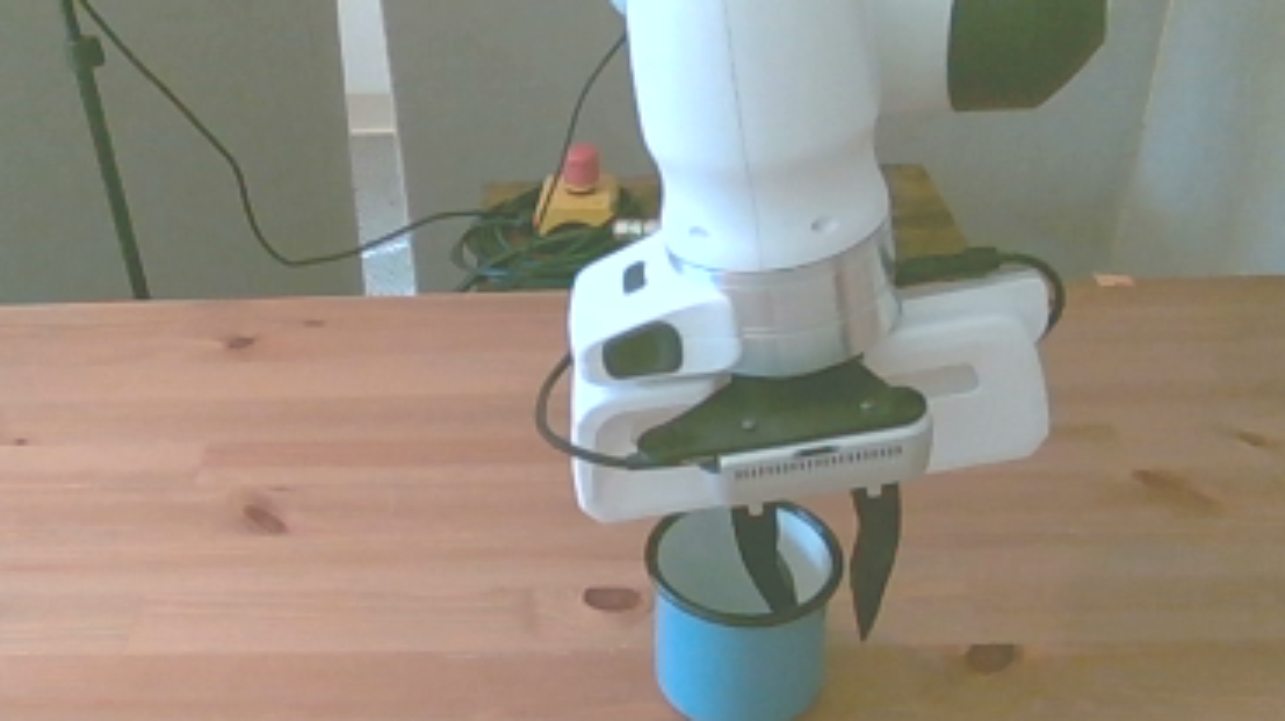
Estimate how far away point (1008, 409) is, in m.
0.543
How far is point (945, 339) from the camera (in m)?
0.527
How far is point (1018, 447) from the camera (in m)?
0.553
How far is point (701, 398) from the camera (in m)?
0.549
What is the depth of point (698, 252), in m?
0.496
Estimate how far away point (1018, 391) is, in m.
0.539
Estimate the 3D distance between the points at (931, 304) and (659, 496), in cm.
13.6
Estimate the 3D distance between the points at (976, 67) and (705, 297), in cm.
13.6
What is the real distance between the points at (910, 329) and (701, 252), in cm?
9.4
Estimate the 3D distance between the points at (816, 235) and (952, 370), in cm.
10.0
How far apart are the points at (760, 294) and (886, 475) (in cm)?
12.0
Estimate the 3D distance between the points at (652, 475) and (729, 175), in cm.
14.8
